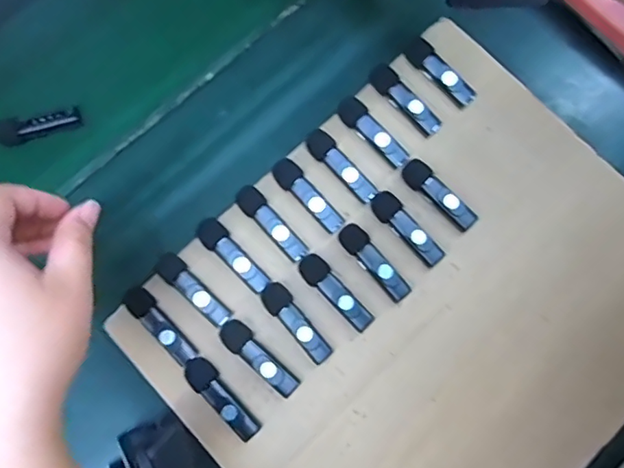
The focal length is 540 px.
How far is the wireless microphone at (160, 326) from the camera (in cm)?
37.6
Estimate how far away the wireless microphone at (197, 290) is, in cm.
38.2
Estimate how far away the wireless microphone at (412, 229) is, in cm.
38.9
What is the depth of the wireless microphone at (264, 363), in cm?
37.1
